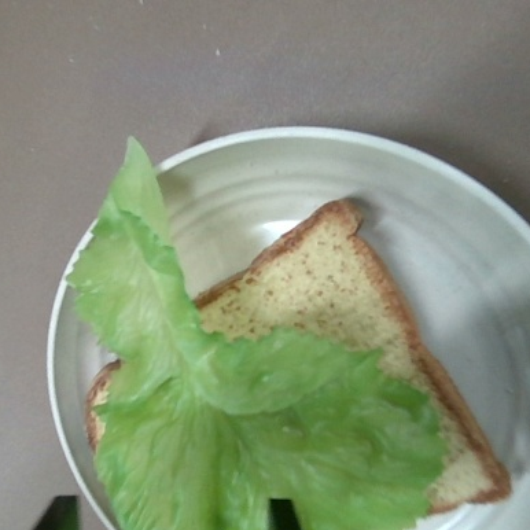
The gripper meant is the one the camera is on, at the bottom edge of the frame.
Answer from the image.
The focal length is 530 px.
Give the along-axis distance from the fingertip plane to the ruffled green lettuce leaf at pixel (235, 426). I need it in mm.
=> 20
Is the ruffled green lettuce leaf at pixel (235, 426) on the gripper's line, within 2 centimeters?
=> No
